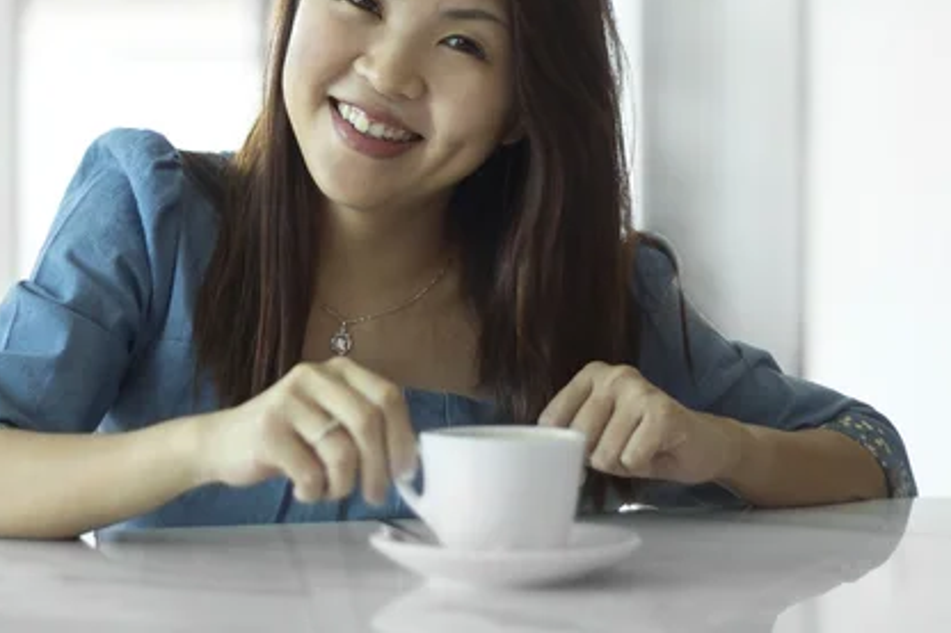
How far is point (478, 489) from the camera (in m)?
1.66
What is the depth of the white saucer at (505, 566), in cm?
164.9
